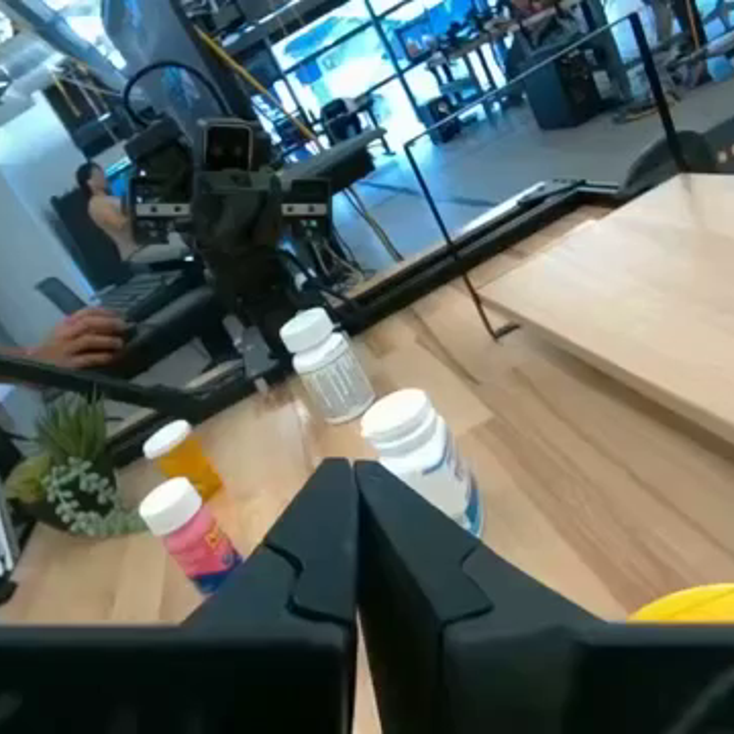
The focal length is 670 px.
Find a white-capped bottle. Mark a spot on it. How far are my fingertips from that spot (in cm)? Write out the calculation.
Where the fingertips would meet: at (358, 483), depth: about 10.9 cm
White-capped bottle: at (325, 363), depth: about 56.1 cm
Ahead = object depth - fingertip depth = 56.1 - 10.9 = 45.2 cm
Right of the fingertips: about 1.6 cm
Down from the fingertips: about -2.4 cm
Total distance = sqrt(ahead^2 + right^2 + down^2) = sqrt(45.2^2 + 1.6^2 + (-2.4)^2) = 45.3 cm
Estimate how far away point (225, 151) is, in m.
0.589
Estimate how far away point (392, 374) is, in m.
0.606
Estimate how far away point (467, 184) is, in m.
4.048
